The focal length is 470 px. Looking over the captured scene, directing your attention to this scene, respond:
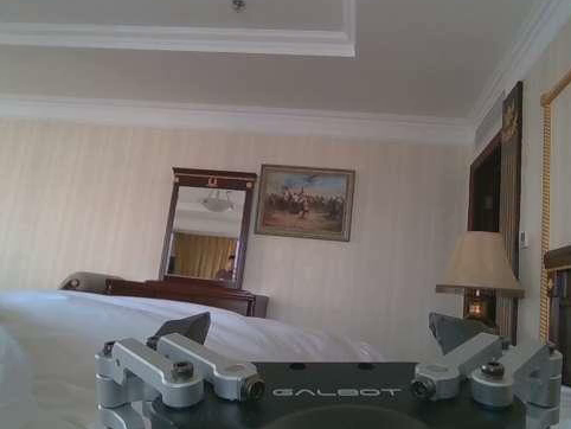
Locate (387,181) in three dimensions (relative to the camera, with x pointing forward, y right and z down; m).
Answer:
(3.780, 0.840, -0.267)

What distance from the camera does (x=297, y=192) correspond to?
12.680 ft

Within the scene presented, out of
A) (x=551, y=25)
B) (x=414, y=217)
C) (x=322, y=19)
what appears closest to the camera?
(x=551, y=25)

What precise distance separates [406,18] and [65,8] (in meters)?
2.20

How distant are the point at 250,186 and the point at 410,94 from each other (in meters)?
1.47

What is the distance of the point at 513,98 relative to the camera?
2.65 metres

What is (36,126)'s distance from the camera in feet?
14.28

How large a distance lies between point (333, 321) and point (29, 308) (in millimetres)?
3020

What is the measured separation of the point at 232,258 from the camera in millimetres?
3812

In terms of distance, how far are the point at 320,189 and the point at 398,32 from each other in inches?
57.97

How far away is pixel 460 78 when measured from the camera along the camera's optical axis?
10.294 ft

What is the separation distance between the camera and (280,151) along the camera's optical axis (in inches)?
156.16

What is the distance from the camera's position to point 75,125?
4296mm

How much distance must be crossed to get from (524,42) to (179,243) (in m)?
2.86

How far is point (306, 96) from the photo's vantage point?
3682 millimetres

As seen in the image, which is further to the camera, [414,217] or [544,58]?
[414,217]

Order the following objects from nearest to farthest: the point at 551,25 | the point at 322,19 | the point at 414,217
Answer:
the point at 551,25 → the point at 322,19 → the point at 414,217

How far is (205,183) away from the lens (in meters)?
3.95

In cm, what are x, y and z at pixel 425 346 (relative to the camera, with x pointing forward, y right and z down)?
(348.7, 106.7, 100.3)

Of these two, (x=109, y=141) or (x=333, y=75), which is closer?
(x=333, y=75)

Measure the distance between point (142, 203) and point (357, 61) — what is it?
2178 mm

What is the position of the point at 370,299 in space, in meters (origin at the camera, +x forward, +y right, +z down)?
(3.623, 0.666, 0.663)

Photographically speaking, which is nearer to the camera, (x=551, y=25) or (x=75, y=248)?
(x=551, y=25)
